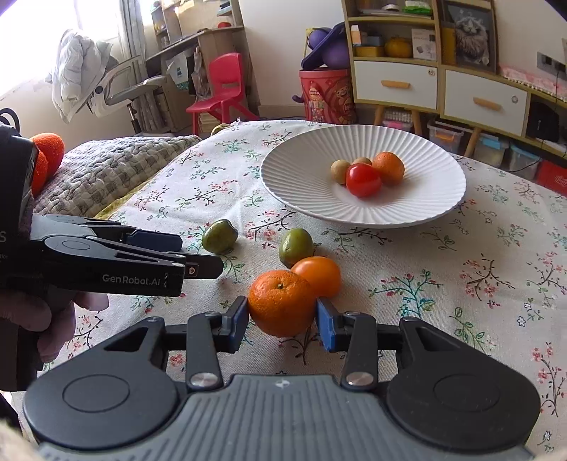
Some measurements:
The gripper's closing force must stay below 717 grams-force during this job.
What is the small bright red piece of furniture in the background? It is a small red chair.
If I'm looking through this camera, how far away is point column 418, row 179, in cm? about 24.5 centimetres
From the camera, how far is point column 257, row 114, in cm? about 167.5 centimetres
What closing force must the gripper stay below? The gripper must stay below 717 grams-force.
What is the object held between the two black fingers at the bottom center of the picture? It is a round orange fruit.
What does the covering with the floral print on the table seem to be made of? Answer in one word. Fabric
